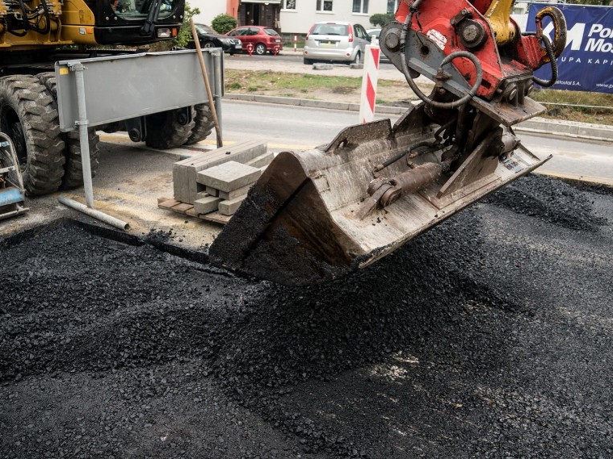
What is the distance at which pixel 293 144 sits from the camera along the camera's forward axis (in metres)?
10.4

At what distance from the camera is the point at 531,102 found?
5.27m

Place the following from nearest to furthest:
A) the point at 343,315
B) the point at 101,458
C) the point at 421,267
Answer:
the point at 101,458 → the point at 343,315 → the point at 421,267

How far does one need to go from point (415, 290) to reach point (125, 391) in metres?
2.31

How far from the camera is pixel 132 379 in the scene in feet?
13.1

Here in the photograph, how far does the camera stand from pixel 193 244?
6.03 metres

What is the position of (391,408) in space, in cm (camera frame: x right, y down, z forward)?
(52, 110, 379)

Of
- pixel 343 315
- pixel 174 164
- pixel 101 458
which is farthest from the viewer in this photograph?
pixel 174 164

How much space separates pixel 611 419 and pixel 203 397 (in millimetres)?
2523

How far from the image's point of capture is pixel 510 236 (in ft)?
21.7

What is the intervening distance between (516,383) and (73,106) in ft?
16.7

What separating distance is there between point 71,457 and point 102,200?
4.34m

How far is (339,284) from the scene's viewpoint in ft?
15.4

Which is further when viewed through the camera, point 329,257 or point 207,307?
point 207,307

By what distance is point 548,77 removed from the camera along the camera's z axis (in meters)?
13.3

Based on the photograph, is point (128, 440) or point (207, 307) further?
point (207, 307)

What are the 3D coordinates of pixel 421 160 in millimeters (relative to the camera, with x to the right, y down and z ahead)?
(943, -571, 5091)

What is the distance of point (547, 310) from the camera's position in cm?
510

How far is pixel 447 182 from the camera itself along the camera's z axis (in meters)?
4.77

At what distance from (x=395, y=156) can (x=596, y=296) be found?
2.27 meters

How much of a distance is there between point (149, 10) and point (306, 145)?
10.9 ft

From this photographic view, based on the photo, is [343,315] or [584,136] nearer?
[343,315]

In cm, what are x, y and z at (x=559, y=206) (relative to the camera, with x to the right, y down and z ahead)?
(296, -27, 723)
